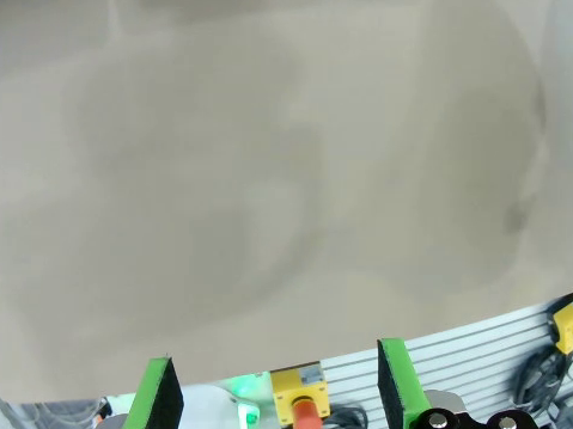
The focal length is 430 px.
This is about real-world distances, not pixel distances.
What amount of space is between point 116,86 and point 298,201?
16.5 centimetres

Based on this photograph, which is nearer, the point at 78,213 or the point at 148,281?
the point at 78,213

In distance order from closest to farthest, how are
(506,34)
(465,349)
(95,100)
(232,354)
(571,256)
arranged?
(95,100)
(506,34)
(232,354)
(571,256)
(465,349)

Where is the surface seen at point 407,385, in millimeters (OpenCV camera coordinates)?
(33, 46, 109)

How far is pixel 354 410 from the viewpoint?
25.84 inches

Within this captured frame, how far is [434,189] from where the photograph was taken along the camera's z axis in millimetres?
363

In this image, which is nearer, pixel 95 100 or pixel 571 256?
pixel 95 100

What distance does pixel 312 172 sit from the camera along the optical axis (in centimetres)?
33.9

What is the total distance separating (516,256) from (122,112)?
1.289 feet

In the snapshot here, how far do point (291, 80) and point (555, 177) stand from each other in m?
0.282

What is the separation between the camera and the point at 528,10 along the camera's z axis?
0.308 meters

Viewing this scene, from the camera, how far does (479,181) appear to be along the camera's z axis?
36.7 cm

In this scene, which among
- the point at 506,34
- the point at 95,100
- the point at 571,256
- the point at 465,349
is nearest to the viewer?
the point at 95,100

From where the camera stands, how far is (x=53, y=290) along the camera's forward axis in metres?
0.340

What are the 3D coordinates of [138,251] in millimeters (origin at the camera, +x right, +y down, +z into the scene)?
(-121, 29, 340)

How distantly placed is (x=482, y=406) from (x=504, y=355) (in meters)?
0.133

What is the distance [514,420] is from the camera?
3.48 inches

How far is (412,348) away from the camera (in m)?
0.614

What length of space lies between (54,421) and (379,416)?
1.496 meters

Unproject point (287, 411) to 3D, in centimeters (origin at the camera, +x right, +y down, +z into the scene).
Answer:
(0.3, 26.9, 55.2)

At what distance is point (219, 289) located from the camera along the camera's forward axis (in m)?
0.367

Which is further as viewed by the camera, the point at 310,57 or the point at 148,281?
the point at 148,281

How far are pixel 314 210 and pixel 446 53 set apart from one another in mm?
169
